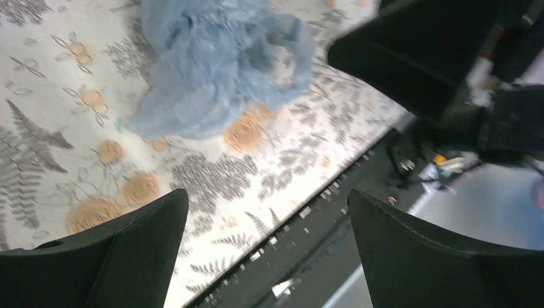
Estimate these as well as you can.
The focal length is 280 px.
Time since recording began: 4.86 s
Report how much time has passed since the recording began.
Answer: 4.86 seconds have passed since the recording began.
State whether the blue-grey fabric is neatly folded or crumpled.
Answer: Crumpled
How much distance separates the camera from point (184, 85) (cm)? A rough figure will do. Answer in JSON.
Answer: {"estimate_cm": 17}
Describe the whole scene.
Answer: A light surface printed with fern leaves and orange-brown round shapes has a rumpled blue-grey piece of fabric lying on it. Dark gripper parts reach into the view from the edges. Beyond the surface's edge there are blurry dark items and a pale floor area.
Which sits closer to the camera, point (374, 128) or the spot at (212, 64), in this frame? Answer in JSON.
Answer: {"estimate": "spot at (212, 64)"}
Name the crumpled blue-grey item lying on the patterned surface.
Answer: A piece of fabric, like a cloth
